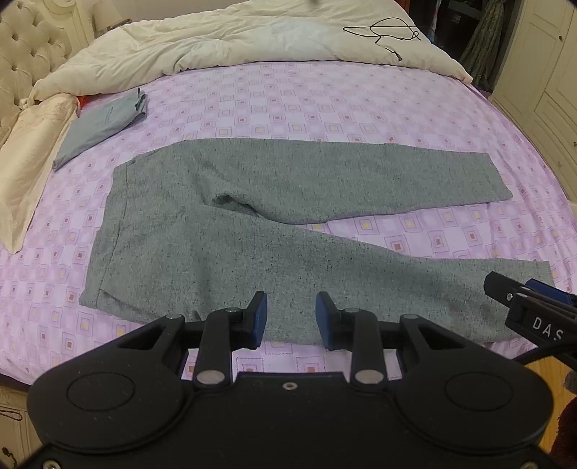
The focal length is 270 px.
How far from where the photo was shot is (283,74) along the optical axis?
0.654 meters

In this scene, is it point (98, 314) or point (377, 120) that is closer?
point (98, 314)

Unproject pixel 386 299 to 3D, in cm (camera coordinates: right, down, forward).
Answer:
(13.2, 7.4, 35.1)

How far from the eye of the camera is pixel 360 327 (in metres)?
0.092

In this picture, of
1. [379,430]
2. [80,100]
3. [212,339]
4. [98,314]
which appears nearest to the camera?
[379,430]

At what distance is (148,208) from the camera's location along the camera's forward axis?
1.358 ft

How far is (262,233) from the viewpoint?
14.76 inches

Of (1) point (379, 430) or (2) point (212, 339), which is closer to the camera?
(1) point (379, 430)

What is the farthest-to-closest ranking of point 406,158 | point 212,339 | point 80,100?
point 80,100, point 406,158, point 212,339

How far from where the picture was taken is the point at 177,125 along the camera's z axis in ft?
1.810

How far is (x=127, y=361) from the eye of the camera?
0.202ft

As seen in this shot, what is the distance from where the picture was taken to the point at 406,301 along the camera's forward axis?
1.136 ft

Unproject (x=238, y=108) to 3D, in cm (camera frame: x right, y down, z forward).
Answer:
(-12.4, -32.4, 57.1)

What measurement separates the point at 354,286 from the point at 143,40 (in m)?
1.299

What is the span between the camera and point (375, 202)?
1.391ft

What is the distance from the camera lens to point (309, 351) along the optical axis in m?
0.325

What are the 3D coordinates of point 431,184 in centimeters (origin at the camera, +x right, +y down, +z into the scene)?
(26.2, -11.4, 44.4)

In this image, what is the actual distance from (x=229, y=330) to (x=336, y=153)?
45.4 centimetres

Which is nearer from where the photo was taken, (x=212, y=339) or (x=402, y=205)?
(x=212, y=339)

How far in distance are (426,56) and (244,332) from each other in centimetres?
100.7

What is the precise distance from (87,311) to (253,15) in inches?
46.85

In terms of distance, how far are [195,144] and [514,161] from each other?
0.756m

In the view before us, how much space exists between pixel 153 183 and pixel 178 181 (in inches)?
2.26
